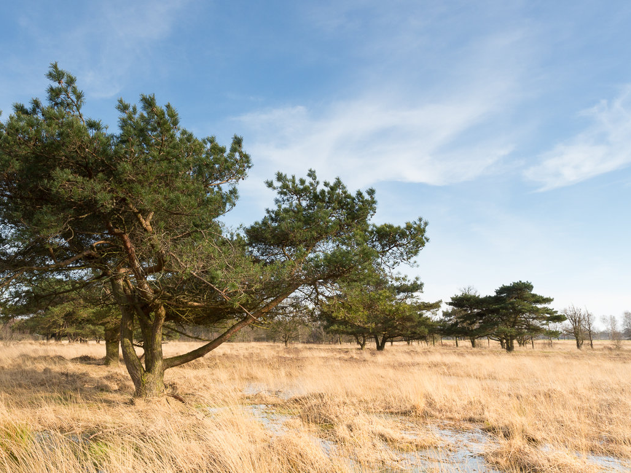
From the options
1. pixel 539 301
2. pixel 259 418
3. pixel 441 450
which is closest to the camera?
pixel 441 450

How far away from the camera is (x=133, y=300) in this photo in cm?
990

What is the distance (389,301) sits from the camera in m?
10.2

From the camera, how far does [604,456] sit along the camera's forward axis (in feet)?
21.3

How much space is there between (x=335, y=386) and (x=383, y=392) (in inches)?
67.6

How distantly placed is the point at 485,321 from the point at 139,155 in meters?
37.4

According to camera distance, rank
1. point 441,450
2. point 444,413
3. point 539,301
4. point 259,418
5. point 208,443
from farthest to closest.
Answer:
point 539,301 → point 444,413 → point 259,418 → point 441,450 → point 208,443

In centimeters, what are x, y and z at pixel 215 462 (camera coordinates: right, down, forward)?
(-115, 256, 470)

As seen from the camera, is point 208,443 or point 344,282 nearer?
point 208,443

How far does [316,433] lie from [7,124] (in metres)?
7.12

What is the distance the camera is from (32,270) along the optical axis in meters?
8.13

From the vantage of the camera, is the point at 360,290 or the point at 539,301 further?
the point at 539,301

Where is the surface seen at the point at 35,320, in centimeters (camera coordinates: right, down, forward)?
(-1738, 526, 2436)

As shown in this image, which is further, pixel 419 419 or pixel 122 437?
pixel 419 419

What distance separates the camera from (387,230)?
33.4ft

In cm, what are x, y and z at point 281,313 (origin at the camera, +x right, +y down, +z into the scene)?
(-96, 204, 1118)

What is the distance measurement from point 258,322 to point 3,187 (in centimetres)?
623

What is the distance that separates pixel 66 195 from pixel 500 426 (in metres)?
8.51

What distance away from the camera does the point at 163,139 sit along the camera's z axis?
7022 millimetres

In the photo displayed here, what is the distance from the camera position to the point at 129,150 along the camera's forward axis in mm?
6863

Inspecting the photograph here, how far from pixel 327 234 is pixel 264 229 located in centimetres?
156

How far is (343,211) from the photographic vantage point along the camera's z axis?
429 inches

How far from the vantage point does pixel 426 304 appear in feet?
131
